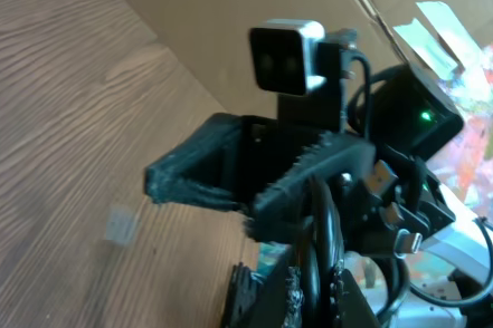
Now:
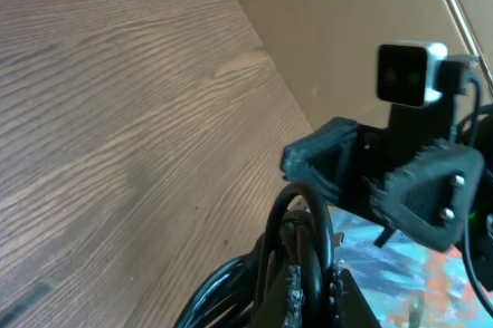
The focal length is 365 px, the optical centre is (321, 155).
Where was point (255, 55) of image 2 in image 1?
[150, 49]
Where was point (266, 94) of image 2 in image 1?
[171, 89]
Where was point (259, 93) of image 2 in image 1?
[163, 89]
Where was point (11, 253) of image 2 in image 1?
out of view
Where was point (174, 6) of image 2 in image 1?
[37, 9]
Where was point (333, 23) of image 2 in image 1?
[227, 3]
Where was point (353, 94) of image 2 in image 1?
hidden
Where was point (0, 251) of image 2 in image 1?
out of view
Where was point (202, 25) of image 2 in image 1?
[78, 26]
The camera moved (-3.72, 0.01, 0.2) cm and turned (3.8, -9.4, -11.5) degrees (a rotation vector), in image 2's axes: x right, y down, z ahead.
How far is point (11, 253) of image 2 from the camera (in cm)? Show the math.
In image 1: out of view, so can't triangulate
Depth ~ 32.1 cm
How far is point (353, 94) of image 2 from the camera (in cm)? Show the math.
In image 1: hidden, so can't triangulate
Depth ~ 90.8 cm
